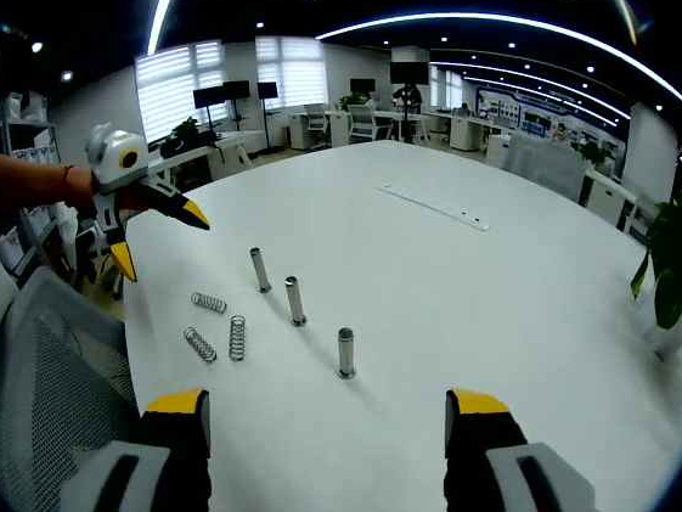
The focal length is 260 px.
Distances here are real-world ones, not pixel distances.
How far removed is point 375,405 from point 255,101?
521.5 cm

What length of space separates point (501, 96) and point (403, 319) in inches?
319.69

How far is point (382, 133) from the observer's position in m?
3.508

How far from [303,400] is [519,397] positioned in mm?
209

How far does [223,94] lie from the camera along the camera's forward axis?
133.35 inches

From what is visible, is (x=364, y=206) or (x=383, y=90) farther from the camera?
(x=383, y=90)

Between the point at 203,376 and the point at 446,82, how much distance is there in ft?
26.929

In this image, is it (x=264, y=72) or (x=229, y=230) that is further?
(x=264, y=72)

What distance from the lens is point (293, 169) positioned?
2.591 feet

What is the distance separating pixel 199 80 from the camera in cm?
319.8

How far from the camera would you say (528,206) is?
553 mm

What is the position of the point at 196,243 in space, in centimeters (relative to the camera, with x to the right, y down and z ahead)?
(-27.3, -2.7, 43.2)

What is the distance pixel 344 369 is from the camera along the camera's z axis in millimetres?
211

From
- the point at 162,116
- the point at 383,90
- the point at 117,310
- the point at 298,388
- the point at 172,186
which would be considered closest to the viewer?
the point at 298,388

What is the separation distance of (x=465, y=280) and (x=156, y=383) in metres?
0.401

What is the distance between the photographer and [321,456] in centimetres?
15.3

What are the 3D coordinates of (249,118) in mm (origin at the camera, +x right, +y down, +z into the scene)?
(-1679, -2642, 4146)

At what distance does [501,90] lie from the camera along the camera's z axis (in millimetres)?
5121

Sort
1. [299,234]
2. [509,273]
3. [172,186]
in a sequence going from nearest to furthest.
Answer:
[172,186], [509,273], [299,234]

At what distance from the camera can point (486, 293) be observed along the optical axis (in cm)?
29.7

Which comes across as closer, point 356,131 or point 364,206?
point 364,206

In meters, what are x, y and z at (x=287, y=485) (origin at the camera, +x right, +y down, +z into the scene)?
(-0.038, 0.171, 0.130)

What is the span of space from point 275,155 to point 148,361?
4833 mm
